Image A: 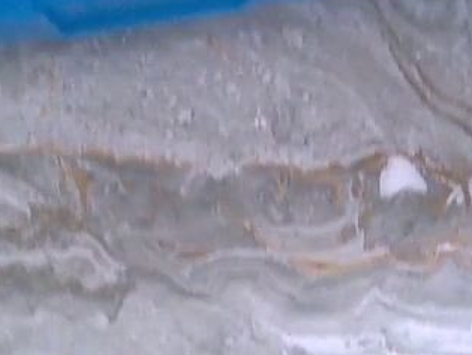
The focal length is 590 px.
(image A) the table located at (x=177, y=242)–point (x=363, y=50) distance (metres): 0.113
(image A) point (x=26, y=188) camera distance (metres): 0.228
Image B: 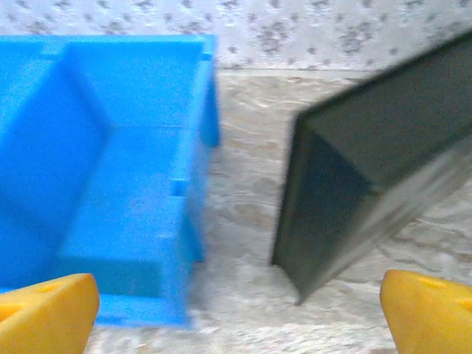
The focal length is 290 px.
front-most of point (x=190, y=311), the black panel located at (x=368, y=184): black panel located at (x=368, y=184)
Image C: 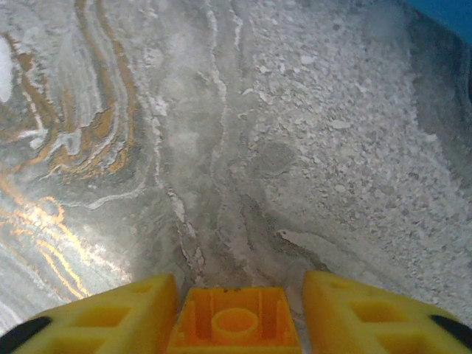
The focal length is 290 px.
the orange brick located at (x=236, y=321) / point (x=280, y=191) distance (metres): 0.041
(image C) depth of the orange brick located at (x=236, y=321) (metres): 0.081
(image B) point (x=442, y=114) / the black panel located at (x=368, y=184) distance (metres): 0.046
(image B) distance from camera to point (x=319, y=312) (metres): 0.232
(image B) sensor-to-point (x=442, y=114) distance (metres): 0.110
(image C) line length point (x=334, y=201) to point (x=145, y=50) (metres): 0.078
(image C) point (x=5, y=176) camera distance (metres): 0.095
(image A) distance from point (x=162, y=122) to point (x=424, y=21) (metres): 0.122
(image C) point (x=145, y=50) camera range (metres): 0.091
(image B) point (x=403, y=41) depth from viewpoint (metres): 0.395
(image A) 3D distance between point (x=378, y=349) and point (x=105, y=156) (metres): 0.142
